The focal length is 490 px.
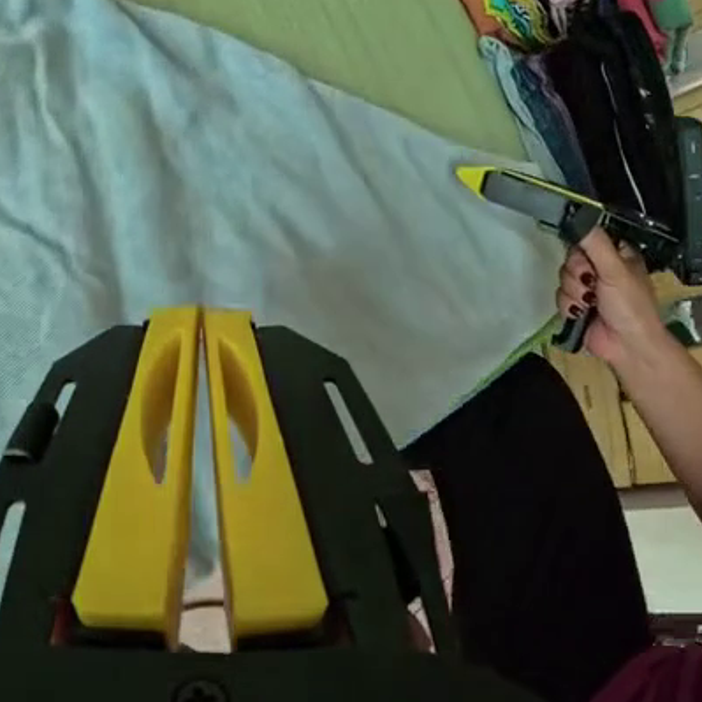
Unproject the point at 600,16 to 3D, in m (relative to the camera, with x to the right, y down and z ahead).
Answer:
(0.639, -0.742, 0.963)

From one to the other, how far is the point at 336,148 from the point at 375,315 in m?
0.20

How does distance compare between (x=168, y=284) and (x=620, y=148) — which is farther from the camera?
(x=620, y=148)

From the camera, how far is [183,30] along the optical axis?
1.340 ft

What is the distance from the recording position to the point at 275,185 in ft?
1.55

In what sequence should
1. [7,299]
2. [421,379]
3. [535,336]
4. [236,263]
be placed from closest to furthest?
1. [7,299]
2. [236,263]
3. [421,379]
4. [535,336]

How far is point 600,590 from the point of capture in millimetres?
637

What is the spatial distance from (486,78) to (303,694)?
1.31m

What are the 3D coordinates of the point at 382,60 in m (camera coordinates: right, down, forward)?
(0.075, -0.465, 0.739)

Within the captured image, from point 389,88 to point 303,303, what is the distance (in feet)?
1.51

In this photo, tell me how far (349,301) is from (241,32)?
34.8cm

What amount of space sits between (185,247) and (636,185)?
3.601ft

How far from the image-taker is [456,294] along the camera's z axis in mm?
706

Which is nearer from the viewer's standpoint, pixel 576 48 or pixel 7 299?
pixel 7 299

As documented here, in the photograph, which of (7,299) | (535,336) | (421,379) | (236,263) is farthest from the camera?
(535,336)

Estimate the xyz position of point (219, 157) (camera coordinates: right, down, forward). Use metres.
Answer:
(-0.116, -0.180, 0.427)

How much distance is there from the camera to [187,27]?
0.41m

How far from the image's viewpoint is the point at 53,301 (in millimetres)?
289

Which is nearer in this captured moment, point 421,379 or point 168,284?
point 168,284

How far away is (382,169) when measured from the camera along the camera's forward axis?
62.1cm

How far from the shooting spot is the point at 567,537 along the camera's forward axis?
2.243 ft

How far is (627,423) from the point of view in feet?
8.26

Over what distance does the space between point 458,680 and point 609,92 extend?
128.5cm
